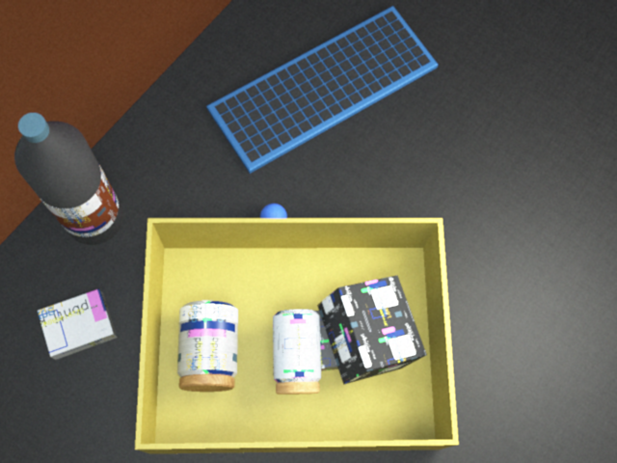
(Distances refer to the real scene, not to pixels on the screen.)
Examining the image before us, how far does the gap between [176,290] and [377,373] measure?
1.035 feet

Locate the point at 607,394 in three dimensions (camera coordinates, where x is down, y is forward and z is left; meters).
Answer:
(0.234, 1.120, -0.431)

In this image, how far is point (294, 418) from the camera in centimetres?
109.1

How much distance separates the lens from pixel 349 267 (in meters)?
1.163

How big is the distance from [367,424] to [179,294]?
32.8 centimetres

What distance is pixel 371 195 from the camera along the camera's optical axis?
120.4cm

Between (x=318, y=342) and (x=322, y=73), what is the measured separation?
448 mm

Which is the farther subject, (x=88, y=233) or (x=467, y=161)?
(x=467, y=161)

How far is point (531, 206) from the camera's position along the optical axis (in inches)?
47.55

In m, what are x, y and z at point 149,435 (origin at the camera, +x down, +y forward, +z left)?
(0.269, 1.030, 0.209)

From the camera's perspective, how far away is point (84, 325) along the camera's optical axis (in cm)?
109.7

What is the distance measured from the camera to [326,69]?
4.119ft

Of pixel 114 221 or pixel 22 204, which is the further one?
pixel 22 204

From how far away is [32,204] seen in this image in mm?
1861

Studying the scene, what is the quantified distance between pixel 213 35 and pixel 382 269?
18.86 inches

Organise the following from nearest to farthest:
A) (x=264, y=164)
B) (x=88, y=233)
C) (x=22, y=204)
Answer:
(x=88, y=233)
(x=264, y=164)
(x=22, y=204)

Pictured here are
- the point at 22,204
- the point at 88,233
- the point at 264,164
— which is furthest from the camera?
the point at 22,204

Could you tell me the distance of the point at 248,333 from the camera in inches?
44.35

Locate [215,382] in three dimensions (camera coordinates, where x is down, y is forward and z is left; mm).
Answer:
(199, 1029, 122)

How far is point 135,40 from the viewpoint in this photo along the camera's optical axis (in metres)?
2.011

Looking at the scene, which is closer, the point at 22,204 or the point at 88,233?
the point at 88,233

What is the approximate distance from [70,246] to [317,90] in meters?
0.449

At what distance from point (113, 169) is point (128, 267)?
0.161 metres
